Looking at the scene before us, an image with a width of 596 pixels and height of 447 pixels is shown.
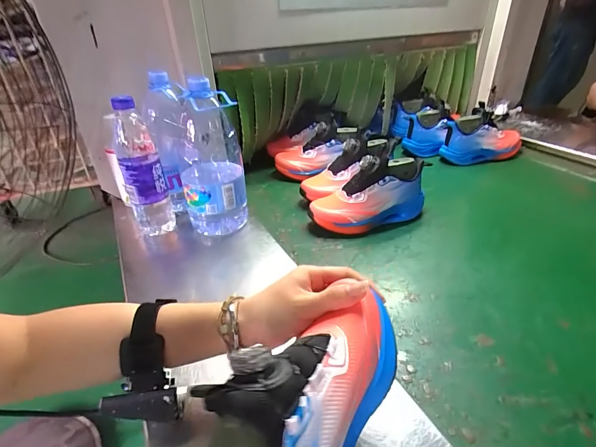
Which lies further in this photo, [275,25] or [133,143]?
[275,25]

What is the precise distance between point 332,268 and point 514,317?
0.285 meters

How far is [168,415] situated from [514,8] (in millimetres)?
1245

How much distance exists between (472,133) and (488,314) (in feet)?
1.830

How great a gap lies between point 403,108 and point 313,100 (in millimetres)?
291

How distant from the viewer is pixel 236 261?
0.572 m

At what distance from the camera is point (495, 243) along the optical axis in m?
0.616

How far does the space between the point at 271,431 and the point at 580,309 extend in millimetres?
480

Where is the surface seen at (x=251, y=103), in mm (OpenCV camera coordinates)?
(-107, -279, 807)

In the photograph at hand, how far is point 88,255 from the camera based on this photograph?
1.909m

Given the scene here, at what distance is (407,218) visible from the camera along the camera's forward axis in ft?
2.233

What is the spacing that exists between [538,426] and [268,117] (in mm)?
779

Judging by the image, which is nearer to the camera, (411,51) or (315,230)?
(315,230)

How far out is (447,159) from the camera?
2.915 feet

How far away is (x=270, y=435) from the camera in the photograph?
19.6 centimetres

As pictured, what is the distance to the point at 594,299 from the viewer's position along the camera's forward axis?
488mm

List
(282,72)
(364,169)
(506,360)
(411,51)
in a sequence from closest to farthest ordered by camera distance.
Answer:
1. (506,360)
2. (364,169)
3. (282,72)
4. (411,51)

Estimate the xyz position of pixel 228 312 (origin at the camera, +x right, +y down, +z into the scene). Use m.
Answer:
(-0.063, 0.080, 0.314)

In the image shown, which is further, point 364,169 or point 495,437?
point 364,169

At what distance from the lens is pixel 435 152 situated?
939 mm

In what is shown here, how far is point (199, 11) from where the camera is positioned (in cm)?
62.0

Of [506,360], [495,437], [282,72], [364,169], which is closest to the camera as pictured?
[495,437]

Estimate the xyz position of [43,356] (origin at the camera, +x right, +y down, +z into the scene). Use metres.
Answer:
(-0.216, 0.113, 0.295)
